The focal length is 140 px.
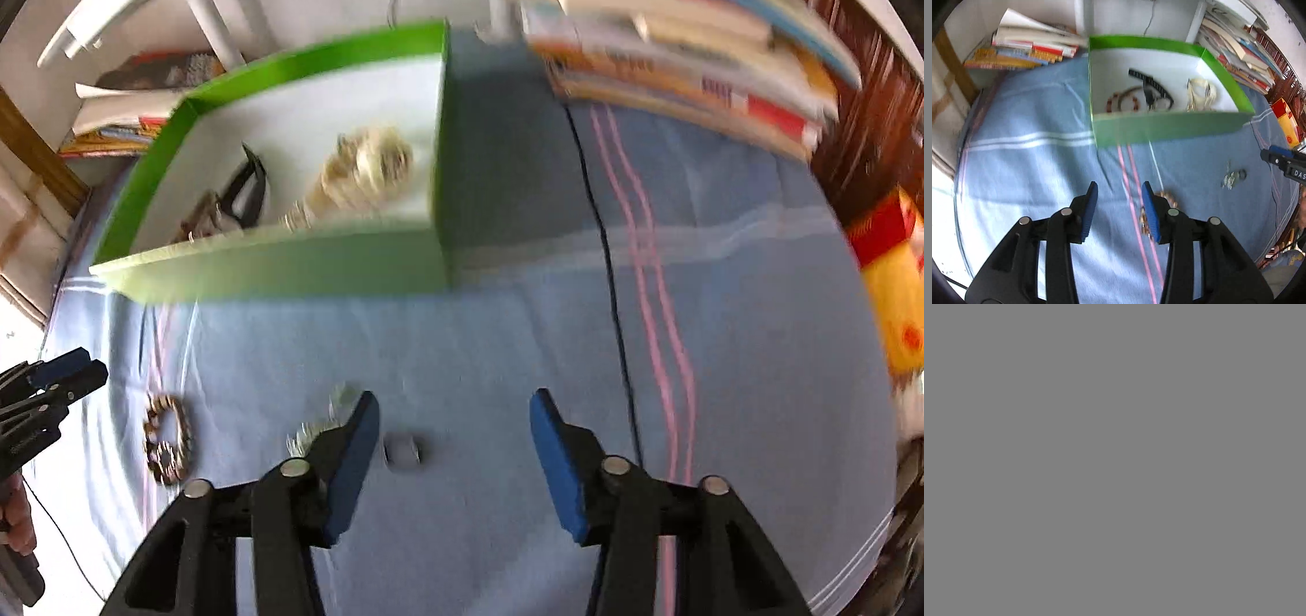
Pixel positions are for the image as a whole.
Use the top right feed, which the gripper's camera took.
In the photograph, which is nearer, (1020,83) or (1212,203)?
(1212,203)

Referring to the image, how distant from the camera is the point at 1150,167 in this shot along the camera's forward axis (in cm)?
19.2

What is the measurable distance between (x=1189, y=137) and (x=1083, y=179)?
174 mm

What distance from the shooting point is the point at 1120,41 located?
0.230 meters

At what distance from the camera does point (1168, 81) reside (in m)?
0.265

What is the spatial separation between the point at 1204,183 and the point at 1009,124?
34.4 centimetres

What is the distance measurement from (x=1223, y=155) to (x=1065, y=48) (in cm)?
39.1

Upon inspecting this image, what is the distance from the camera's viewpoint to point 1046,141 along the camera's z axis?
0.193 metres

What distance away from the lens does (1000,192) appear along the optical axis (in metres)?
0.160

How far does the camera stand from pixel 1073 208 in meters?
0.081

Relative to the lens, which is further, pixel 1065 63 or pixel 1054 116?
pixel 1065 63

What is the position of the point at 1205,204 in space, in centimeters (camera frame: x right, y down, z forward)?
(12.6, 8.2, 17.1)

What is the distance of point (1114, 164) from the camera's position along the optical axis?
0.625ft

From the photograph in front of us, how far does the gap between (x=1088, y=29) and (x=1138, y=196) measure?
47.2 centimetres

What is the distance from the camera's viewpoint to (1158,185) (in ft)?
0.596

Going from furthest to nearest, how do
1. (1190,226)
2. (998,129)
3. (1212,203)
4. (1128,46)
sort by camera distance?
(1128,46) → (998,129) → (1212,203) → (1190,226)

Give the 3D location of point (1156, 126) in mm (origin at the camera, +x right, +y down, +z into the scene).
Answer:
(45, -26, 168)
